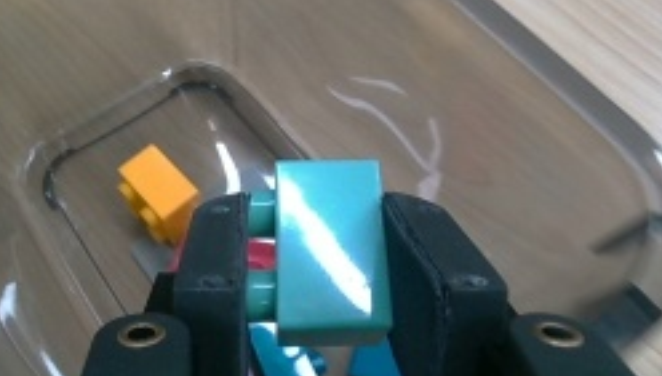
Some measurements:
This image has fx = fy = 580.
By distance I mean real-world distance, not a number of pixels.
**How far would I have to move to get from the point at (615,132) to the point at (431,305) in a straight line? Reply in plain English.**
The direct distance between the point at (615,132) and the point at (431,305) works out to 92 mm.

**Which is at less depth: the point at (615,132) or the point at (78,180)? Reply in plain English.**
Weighing the point at (615,132) against the point at (78,180) for camera distance, the nearer is the point at (615,132).

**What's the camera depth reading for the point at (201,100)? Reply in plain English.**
Relative to the camera, the point at (201,100) sits at a depth of 294 mm.

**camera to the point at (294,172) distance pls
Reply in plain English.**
Looking through the camera, the point at (294,172) is about 106 mm away.

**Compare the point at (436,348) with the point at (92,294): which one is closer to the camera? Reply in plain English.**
Out of the point at (436,348) and the point at (92,294), closest to the camera is the point at (436,348).

